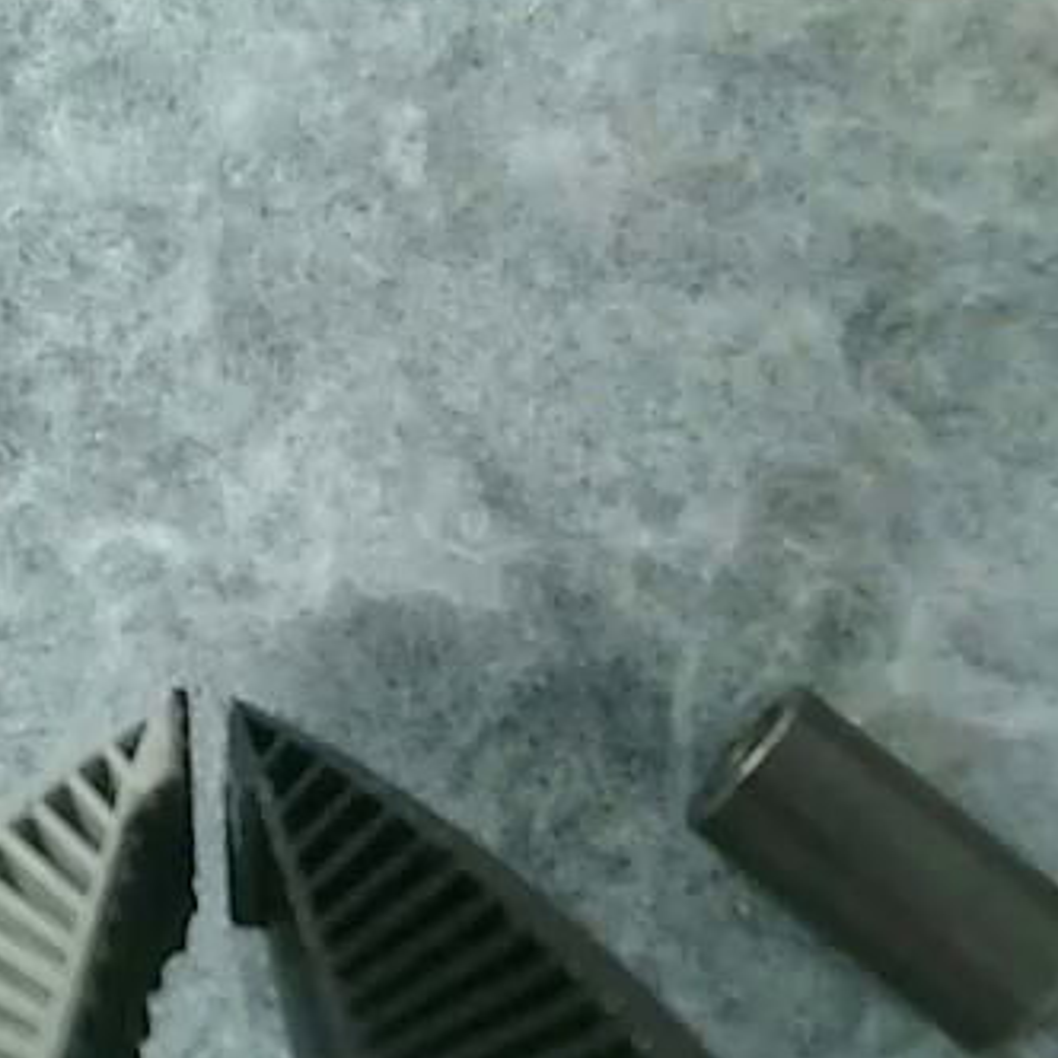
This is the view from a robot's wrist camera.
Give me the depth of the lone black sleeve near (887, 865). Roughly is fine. 12 cm
